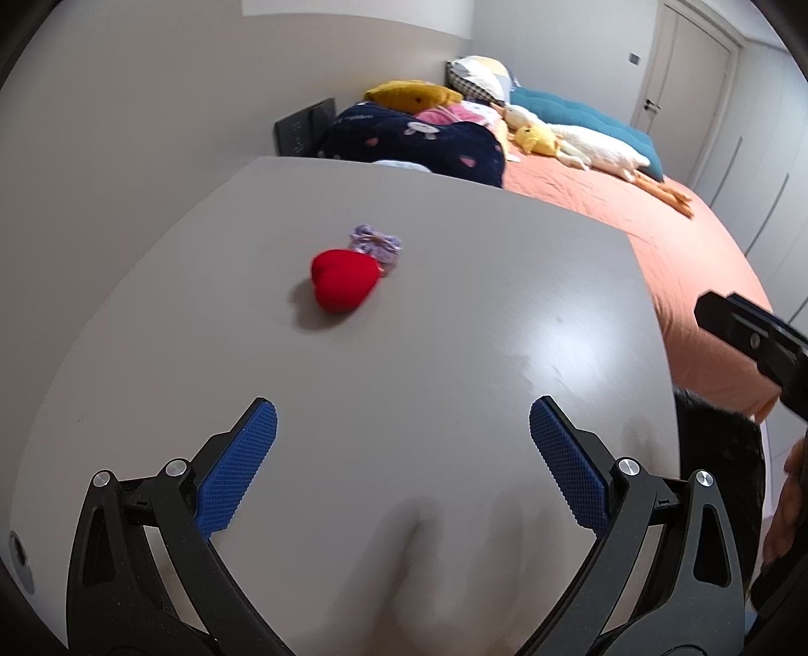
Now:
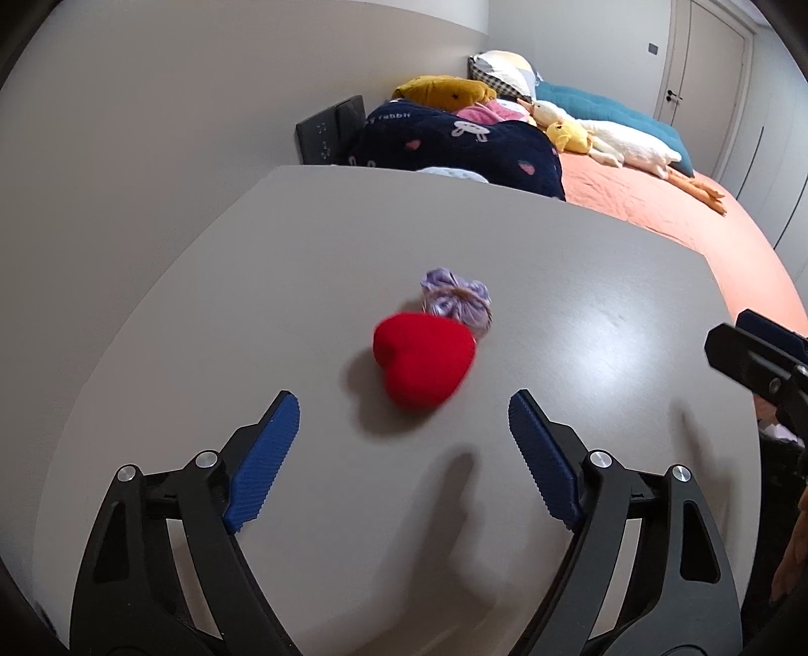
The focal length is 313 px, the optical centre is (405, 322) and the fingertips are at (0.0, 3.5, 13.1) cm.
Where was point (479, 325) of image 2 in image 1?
[388, 262]
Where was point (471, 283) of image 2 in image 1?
[387, 236]
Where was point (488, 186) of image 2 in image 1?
[431, 176]
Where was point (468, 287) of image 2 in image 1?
[383, 237]
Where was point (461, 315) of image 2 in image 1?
[376, 255]
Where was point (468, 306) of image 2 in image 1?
[381, 249]
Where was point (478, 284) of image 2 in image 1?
[393, 237]
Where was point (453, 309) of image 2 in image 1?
[370, 250]
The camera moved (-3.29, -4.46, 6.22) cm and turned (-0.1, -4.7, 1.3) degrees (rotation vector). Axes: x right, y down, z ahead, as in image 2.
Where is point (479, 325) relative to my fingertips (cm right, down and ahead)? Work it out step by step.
In image 1: (388, 262)
Lens distortion: small
Without the rotation = (388, 262) rotated by (0.1, 4.7, -1.3) degrees = (412, 262)
Parallax in x = 412 - 479 = -67 px
Pixels from centre = 412 - 405 = 7 px
Depth = (focal length · move right - pixels from centre · move ahead) / parallax = (313 · (-3.29) - 7 · 6.22) / (-67) = (-1029.77 - 43.54) / (-67) = -1073.31 / (-67) = 16.0 cm
Right of the camera = (x - centre x) · depth / focal length = (479 - 405) · 16.0 / 313 = 3.8 cm
Down from the camera = (y - centre y) · depth / focal length = (325 - 322) · 16.0 / 313 = 0.2 cm
Offset = (right, down, depth) - fingertips = (3.8, 0.2, 16.0) - (0.0, 3.5, 13.1) = (3.8, -3.3, 2.9) cm
Would the fingertips close on that exact spot? no
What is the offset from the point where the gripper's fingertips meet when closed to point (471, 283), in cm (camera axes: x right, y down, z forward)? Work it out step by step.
In image 1: (387, 236)
Lens distortion: small
Without the rotation = (387, 236) rotated by (0.1, 4.7, -1.3) degrees = (411, 236)
Parallax in x = 411 - 471 = -60 px
Pixels from centre = 411 - 405 = 6 px
Depth = (focal length · move right - pixels from centre · move ahead) / parallax = (313 · (-3.29) - 6 · 6.22) / (-60) = (-1029.77 - 37.32) / (-60) = -1067.09 / (-60) = 17.8 cm
Right of the camera ≈ 3.9 cm
Down from the camera ≈ -2.3 cm
Offset = (right, down, depth) - fingertips = (3.9, -2.3, 17.8) - (0.0, 3.5, 13.1) = (3.9, -5.8, 4.7) cm
Would the fingertips close on that exact spot? no
